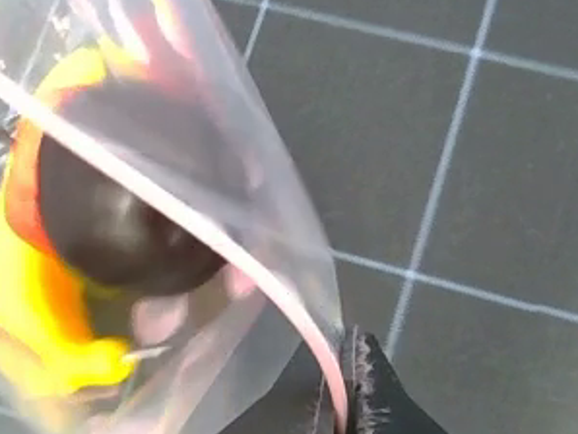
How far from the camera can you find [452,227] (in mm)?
326

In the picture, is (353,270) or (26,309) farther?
(353,270)

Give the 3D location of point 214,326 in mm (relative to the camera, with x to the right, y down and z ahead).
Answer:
(-32, 48, 330)

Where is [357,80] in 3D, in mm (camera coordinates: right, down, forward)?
(32, -62, 352)

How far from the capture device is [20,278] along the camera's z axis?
0.960 ft

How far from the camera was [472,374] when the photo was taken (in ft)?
1.011

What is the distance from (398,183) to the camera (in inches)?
13.21

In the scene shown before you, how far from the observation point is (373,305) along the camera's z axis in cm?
32.3

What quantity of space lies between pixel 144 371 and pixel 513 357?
0.157 metres

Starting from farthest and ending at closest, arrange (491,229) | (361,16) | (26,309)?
1. (361,16)
2. (491,229)
3. (26,309)

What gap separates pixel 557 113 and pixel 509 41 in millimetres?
41

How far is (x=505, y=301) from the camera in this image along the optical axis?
0.313 m

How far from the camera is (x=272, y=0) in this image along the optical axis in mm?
371

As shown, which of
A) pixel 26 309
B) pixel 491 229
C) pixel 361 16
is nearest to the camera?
pixel 26 309

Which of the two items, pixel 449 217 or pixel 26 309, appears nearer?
pixel 26 309

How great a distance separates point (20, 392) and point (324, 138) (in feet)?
0.577

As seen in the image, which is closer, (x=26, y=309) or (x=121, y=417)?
(x=26, y=309)

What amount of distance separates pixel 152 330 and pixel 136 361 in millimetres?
15

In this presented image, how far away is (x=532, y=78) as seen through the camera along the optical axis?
33.7cm

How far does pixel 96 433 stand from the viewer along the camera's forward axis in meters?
0.330

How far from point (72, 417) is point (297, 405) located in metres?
0.259

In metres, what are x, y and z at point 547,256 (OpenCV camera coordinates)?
(0.110, 0.017, 0.315)

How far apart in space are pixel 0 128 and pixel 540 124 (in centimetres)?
25.0
